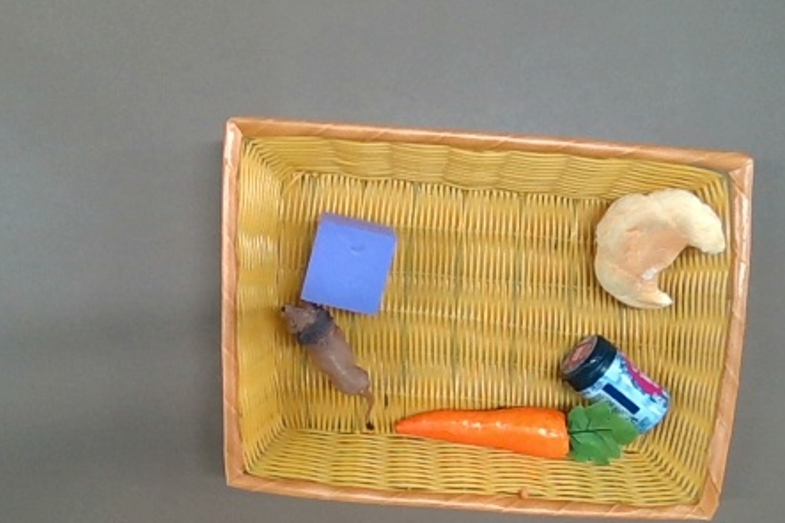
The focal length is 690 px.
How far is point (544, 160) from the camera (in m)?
0.507
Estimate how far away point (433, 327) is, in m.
0.578
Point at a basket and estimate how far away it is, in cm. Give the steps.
Position in the image: (495, 291)
Edges: (223, 304), (741, 339)
Size in the image = sqrt((741 - 223)^2 + (339 - 304)^2) = 519 px
Physical size ≈ 39.0 cm
Distance from the camera = focal length * physical size / size in the image = 690 * 39.0 / 519 = 51.8 cm
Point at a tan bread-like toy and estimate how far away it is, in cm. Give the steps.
Position in the image: (644, 233)
Edges: (606, 290), (696, 197)
Size in the image = sqrt((696 - 606)^2 + (290 - 197)^2) = 129 px
Physical size ≈ 9.4 cm
Distance from the camera = focal length * physical size / size in the image = 690 * 9.4 / 129 = 50.3 cm
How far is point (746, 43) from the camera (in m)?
0.548
